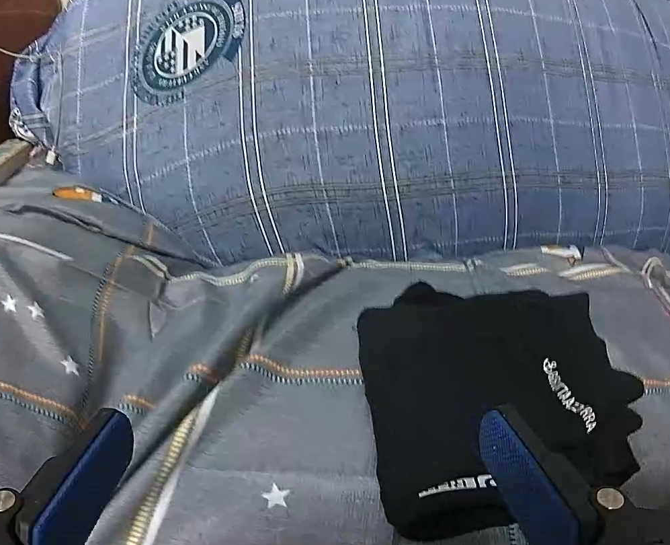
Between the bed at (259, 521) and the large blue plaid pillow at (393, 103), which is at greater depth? large blue plaid pillow
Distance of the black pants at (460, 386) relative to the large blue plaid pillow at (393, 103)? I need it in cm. 35.0
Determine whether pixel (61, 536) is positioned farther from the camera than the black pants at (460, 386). no
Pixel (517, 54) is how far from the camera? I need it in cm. 45.2
